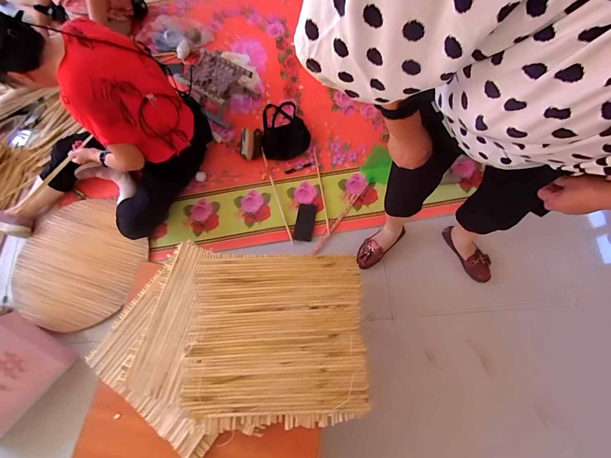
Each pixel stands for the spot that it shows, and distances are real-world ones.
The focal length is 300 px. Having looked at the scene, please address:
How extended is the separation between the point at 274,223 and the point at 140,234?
54.1 centimetres

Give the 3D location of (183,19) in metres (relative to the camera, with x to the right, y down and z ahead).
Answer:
(-0.660, -1.136, 1.634)

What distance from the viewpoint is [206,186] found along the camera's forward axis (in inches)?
54.42

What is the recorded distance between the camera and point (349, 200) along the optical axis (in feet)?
4.374

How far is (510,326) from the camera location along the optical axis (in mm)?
1279

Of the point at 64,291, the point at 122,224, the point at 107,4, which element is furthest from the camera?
the point at 107,4

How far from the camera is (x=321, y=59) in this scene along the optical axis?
0.899 feet

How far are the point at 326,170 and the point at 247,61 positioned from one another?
79.0 centimetres

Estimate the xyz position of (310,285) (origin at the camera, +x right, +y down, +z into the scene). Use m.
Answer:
(0.015, 0.180, 0.953)

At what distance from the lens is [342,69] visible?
0.273 m

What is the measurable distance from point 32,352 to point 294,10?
2.001m

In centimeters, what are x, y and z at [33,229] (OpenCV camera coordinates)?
(-121.4, 0.3, 134.8)

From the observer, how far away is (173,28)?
1550 mm

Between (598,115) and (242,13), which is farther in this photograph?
(242,13)

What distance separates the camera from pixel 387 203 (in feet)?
3.267

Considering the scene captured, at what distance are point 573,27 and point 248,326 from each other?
2.960ft

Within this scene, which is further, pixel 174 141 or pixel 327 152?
pixel 327 152

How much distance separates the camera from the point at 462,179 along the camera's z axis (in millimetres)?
1311

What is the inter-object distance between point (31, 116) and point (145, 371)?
4.693 ft

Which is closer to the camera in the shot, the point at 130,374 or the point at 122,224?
the point at 130,374

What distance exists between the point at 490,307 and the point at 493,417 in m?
0.778

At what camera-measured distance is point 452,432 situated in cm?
144.9

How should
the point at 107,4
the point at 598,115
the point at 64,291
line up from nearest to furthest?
the point at 598,115, the point at 64,291, the point at 107,4
